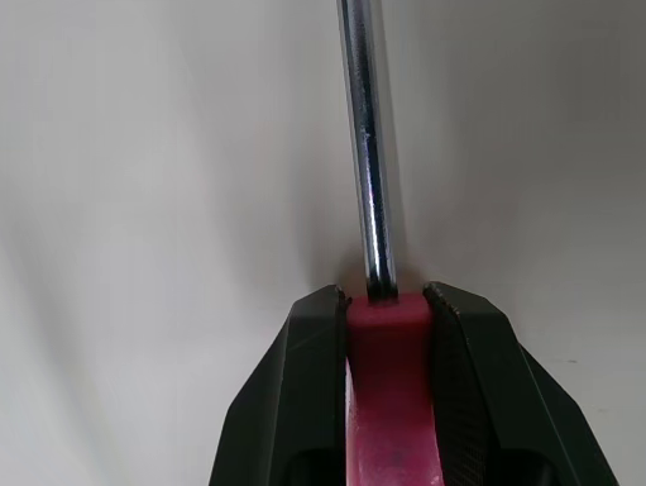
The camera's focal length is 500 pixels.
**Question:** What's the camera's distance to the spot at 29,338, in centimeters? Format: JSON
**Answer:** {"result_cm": 10.8}

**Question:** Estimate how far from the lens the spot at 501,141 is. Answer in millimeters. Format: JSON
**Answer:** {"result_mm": 91}

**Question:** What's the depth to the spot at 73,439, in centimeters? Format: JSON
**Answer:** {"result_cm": 11.3}

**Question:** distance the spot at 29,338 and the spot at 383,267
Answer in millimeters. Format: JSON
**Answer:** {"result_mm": 77}

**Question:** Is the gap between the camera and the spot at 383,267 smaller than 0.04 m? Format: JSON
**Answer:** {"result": false}

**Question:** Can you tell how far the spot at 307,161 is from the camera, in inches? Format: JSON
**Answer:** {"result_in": 3.7}

